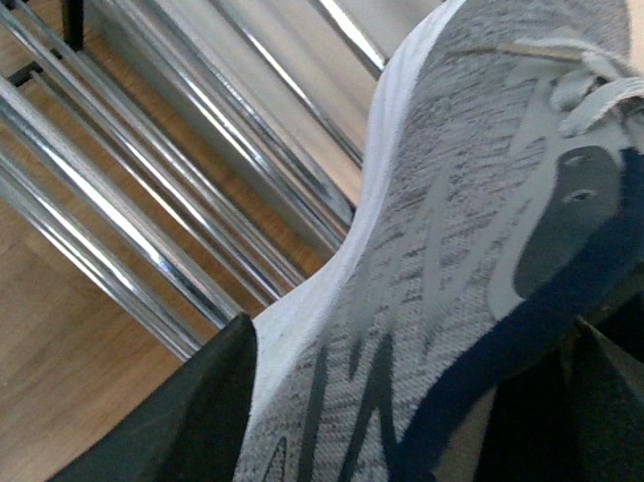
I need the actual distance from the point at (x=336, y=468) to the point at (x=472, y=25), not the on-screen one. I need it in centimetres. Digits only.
14.9

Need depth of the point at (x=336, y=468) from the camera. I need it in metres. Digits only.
0.091

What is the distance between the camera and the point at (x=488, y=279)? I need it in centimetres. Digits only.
9.1

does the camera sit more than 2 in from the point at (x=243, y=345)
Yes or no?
yes

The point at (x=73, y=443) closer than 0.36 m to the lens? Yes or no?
no

